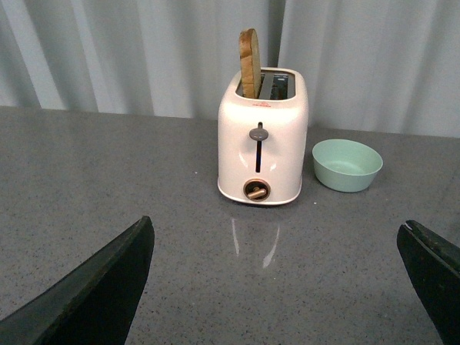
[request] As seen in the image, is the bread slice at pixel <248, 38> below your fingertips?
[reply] No.
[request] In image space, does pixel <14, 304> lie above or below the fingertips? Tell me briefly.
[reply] Pixel <14, 304> appears below the fingertips in the photo.
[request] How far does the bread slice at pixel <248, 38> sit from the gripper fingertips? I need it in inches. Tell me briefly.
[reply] Looks like 15.6 inches.
